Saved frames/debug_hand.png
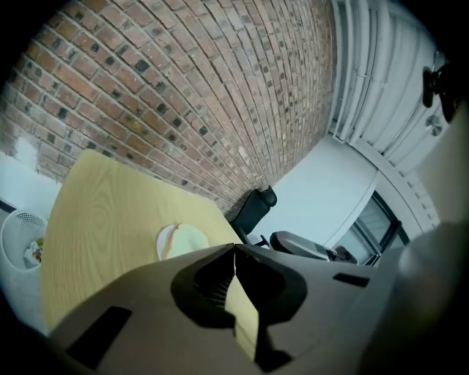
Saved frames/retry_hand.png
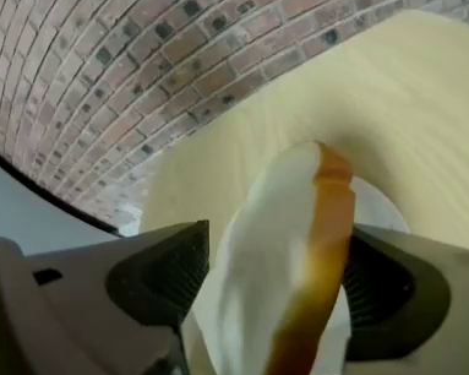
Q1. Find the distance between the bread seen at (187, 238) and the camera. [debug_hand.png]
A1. about 26.0 centimetres

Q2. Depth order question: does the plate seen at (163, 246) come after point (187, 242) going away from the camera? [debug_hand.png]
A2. no

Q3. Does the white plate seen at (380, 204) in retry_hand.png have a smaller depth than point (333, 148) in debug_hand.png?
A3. yes

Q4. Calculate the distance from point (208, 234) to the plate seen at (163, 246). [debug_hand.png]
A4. about 19.5 centimetres

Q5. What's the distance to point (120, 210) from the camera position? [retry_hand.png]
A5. about 103.9 centimetres

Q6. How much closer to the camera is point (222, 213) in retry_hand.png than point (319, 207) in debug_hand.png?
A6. 107.6 centimetres

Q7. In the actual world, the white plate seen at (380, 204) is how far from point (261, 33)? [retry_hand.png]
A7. about 45.0 centimetres

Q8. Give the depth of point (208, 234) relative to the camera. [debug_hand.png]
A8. about 36.8 centimetres

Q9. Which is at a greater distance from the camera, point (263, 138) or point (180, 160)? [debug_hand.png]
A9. point (263, 138)

